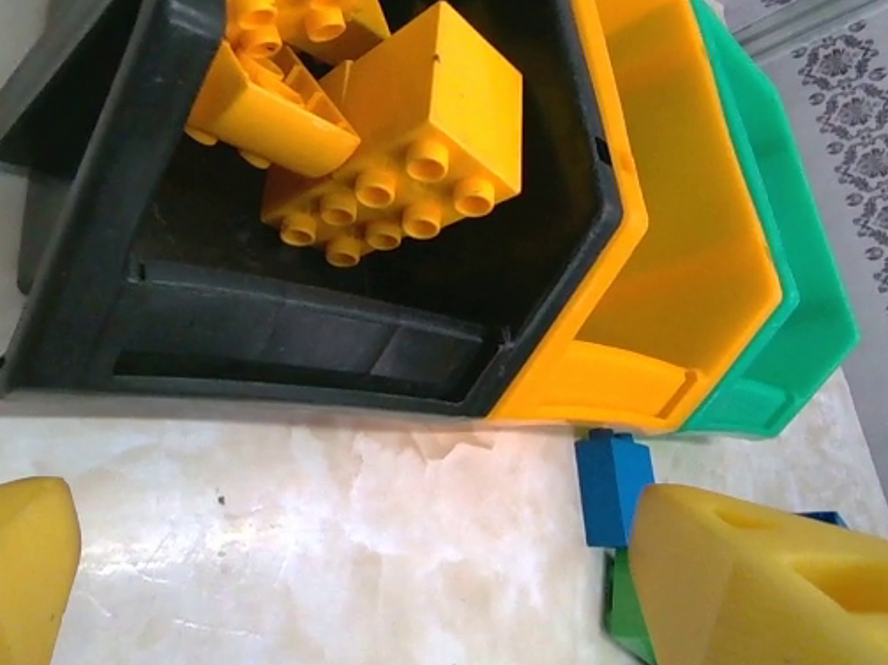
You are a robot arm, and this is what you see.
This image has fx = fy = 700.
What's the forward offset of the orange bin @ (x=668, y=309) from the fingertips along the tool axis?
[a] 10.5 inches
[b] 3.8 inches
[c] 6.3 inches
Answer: c
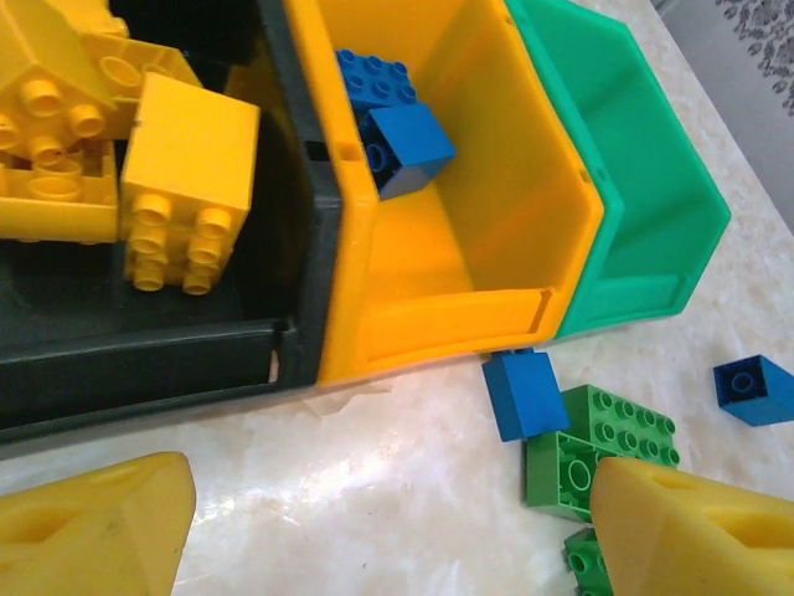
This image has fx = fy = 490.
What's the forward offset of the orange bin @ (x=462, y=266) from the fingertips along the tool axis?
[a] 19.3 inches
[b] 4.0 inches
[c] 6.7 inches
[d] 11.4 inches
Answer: c
